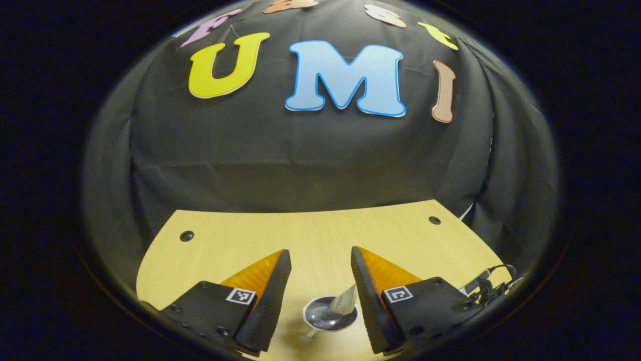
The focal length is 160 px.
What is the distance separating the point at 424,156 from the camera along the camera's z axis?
21.90 inches

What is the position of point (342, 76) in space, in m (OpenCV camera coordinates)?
(0.068, -0.377, 0.395)

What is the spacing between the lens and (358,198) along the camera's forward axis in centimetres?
62.1

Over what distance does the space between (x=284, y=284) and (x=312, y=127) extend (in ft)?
1.550

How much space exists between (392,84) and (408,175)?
0.412 meters

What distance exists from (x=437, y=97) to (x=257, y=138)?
0.719 m

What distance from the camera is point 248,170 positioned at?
51.8 cm

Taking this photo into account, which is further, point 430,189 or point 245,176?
point 430,189

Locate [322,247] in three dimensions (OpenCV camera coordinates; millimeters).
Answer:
(4, 205, 408)

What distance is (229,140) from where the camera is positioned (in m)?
0.457

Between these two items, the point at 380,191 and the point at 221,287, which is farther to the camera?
the point at 380,191

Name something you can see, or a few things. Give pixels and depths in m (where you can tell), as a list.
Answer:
- desktop [320, 230]: 0.476 m
- toothpaste [346, 301]
- cup [328, 315]

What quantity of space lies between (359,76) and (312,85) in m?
0.158

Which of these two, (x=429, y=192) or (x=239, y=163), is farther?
(x=429, y=192)

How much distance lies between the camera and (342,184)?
583mm

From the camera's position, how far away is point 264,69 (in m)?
0.356

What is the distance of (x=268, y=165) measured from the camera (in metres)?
0.519

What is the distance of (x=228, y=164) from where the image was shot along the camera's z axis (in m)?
0.497
